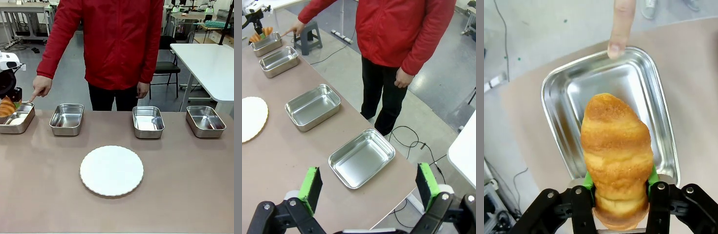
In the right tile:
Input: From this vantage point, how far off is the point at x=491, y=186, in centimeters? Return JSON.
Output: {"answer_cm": 135.1}
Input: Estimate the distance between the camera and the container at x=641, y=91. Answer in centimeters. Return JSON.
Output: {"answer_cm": 21.5}
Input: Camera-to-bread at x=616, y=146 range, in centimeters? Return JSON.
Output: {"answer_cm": 10.5}
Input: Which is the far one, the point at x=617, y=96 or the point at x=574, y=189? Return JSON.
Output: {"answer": "point at x=617, y=96"}
